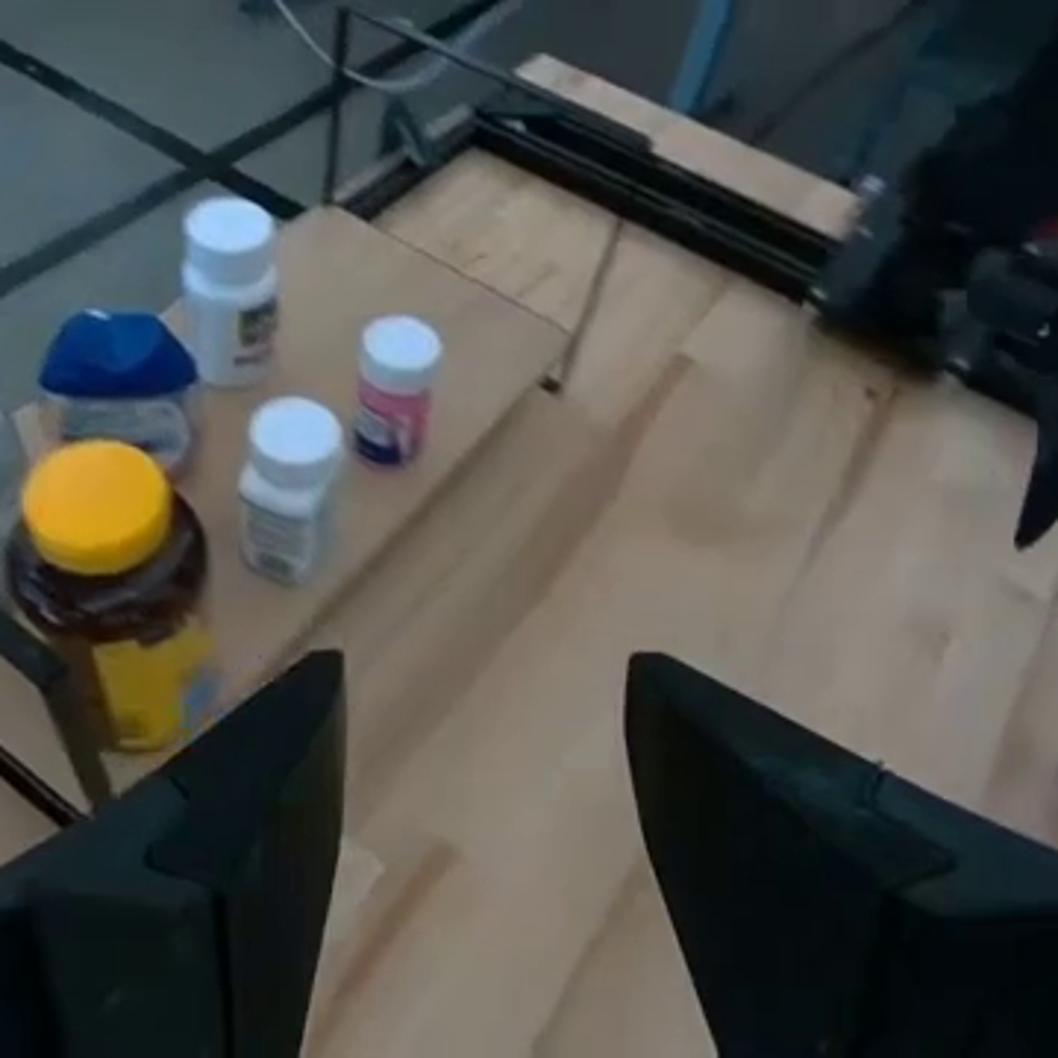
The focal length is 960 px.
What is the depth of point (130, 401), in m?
0.436
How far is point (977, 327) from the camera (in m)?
0.679
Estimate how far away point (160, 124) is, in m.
2.303
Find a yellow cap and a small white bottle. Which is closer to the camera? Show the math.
Yellow cap: pixel (98, 498), depth ~ 31.7 cm
Small white bottle: pixel (230, 274), depth ~ 48.3 cm
Depths: 31.7 < 48.3
Closer: yellow cap
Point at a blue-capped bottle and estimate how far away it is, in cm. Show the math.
Location: (119, 380)
Edges: (44, 360), (196, 405)
Apparent size = sqrt((196 - 44)**2 + (405 - 360)**2) = 159 px
True size ~ 7.0 cm
Distance from the camera = focal length * true size / apparent size = 960 * 7.0 / 159 = 42.3 cm
